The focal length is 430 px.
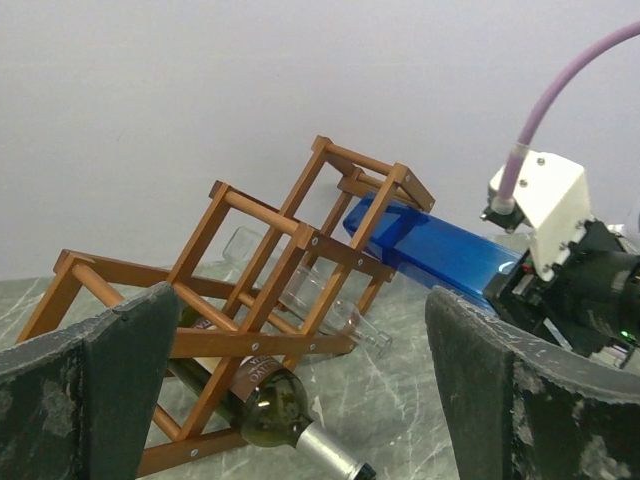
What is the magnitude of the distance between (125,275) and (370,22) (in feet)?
1.40

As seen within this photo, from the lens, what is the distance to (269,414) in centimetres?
38.0

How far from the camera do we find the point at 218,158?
2.021 feet

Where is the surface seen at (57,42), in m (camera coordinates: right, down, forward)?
(-0.309, -0.233, 0.503)

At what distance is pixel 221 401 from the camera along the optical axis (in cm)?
38.1

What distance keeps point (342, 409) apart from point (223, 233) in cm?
33.1

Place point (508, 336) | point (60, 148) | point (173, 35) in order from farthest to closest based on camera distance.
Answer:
point (60, 148) > point (173, 35) > point (508, 336)

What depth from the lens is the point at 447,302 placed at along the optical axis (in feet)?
0.42

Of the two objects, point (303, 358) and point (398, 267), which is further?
point (303, 358)

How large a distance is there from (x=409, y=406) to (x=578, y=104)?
1.730ft

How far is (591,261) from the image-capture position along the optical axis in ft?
0.93

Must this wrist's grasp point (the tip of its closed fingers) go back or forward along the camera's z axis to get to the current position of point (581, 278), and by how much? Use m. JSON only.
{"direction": "forward", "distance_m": 0.132}

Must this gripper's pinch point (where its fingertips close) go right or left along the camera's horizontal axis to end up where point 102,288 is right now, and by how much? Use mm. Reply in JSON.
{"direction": "left", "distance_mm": 149}

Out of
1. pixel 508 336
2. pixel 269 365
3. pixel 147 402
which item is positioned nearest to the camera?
pixel 508 336

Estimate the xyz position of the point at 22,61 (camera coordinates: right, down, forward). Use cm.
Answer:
(-35.4, -21.3, 50.8)

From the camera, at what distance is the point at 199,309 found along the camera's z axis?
0.40m

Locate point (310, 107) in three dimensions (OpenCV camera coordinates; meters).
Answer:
(-0.013, -0.184, 0.600)

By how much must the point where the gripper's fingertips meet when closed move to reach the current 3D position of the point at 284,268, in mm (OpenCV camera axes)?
(-23, 6, 220)

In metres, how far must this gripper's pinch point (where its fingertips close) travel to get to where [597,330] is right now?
0.23

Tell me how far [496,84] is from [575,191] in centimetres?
42.2

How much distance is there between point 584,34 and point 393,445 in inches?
23.92

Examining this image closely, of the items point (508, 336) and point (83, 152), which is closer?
point (508, 336)

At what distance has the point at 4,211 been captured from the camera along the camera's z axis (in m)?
0.60

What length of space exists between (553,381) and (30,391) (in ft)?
0.28

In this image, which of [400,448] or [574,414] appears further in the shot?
[400,448]

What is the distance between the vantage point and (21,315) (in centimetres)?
59.5

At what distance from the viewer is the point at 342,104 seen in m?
0.60
